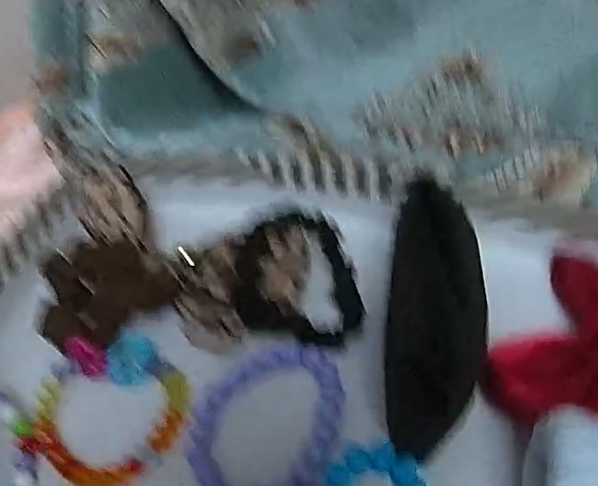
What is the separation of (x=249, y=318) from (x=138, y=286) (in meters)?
0.052

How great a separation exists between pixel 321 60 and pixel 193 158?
0.109 m

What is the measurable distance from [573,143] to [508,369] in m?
0.154

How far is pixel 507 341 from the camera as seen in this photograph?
0.206 m

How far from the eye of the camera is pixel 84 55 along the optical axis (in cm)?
34.8

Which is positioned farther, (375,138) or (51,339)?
(375,138)

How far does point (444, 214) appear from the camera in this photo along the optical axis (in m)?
0.215

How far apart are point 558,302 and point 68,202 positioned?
0.268 meters

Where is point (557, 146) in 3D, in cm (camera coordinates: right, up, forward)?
(14.7, 6.1, 28.1)

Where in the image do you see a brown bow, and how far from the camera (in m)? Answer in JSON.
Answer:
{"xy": [101, 292], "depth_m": 0.229}

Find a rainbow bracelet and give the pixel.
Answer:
(110, 416)

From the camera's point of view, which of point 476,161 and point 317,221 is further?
point 476,161

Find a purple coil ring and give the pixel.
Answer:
(267, 429)

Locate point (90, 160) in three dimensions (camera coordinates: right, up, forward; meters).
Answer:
(-0.121, 0.053, 0.308)

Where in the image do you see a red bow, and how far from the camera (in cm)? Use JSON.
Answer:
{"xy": [584, 358], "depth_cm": 19.0}

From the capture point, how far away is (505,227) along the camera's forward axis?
254mm

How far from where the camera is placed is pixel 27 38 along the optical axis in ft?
1.473

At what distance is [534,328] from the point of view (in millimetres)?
225

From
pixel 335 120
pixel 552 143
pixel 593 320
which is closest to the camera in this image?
pixel 593 320

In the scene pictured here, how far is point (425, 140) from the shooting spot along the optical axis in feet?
0.985

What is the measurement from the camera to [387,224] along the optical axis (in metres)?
0.275
